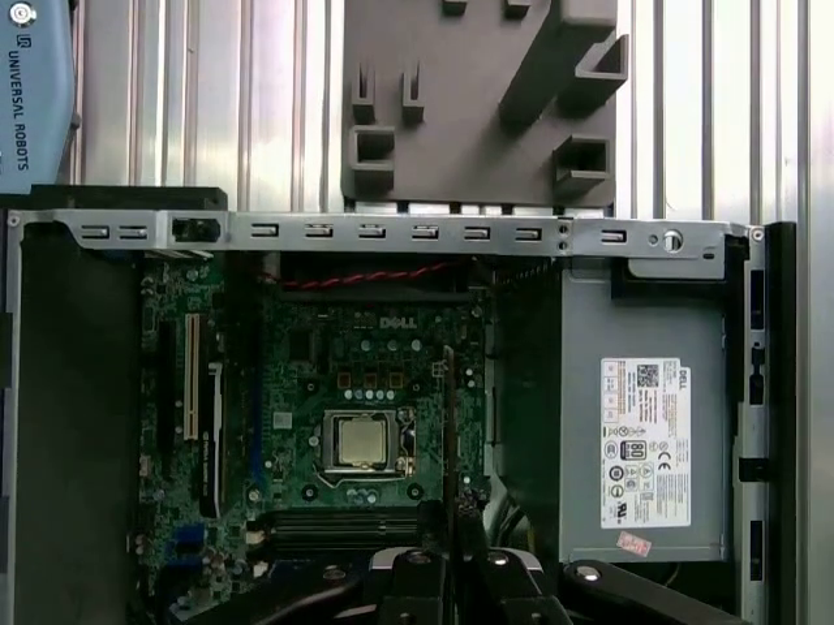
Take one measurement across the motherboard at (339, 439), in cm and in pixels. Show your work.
Real size ≈ 24.2 cm
Edge pixels: (141, 434), (484, 443)
Size in the image = √((484 - 141)² + (443 - 434)²) = 343 px
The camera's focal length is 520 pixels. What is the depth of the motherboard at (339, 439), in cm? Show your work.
Depth = focal length × real size / size in the image = 520 × 24.2 / 343 = 36.7 cm
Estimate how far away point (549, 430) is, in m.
0.251
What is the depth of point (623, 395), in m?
0.234
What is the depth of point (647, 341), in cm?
23.5
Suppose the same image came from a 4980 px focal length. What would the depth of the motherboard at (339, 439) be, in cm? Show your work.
Depth = focal length × real size / size in the image = 4980 × 24.2 / 343 = 351.4 cm
